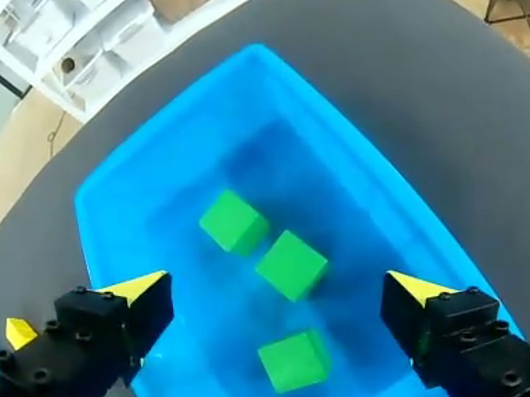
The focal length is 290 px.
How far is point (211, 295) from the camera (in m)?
0.188
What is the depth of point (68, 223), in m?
0.265
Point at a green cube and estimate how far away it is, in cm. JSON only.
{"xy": [292, 266], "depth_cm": 15.2}
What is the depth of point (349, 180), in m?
0.187
